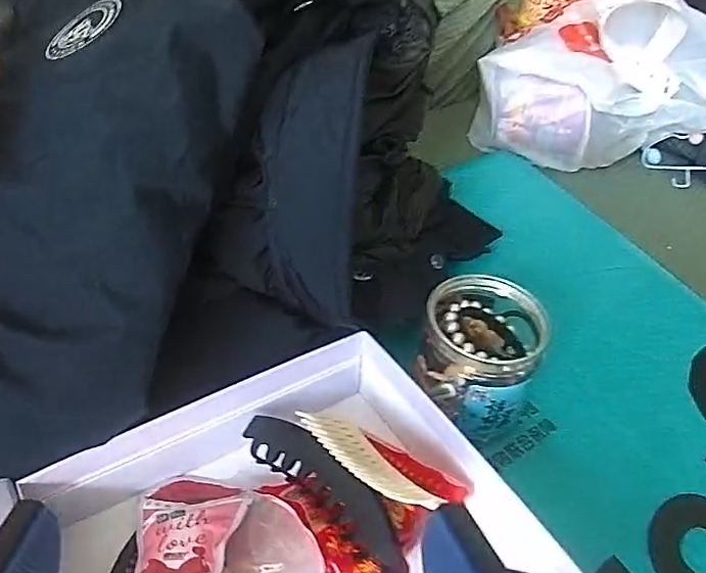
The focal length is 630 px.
1. Nearer to camera: the spot at pixel (341,95), or the spot at pixel (74,110)? Use a full sentence.
Of the spot at pixel (341,95) and the spot at pixel (74,110), the one in front from the camera's view is the spot at pixel (74,110).
2. Tell me how far into the scene the spot at pixel (146,340) sits, measured from the camera. Use a full sentence.
The spot at pixel (146,340) is at a depth of 314 millimeters.
3. I'm checking: the spot at pixel (48,202) further than 420 millimeters from the camera? (yes/no)
No
4. Okay, the spot at pixel (228,90) versus the spot at pixel (382,391): which one's closer to the camera? Use a full sentence.
Comparing how far the spot at pixel (228,90) and the spot at pixel (382,391) are from the camera, the nearer is the spot at pixel (228,90).
5. Where along the depth axis is the spot at pixel (60,456), counting from the camera? Use a full sentence.
The z-distance from the camera to the spot at pixel (60,456) is 327 millimeters.
6. I want to know how far the spot at pixel (74,110) is from the spot at pixel (382,391). Use a full sentence.
The distance separating the spot at pixel (74,110) and the spot at pixel (382,391) is roughly 269 millimeters.
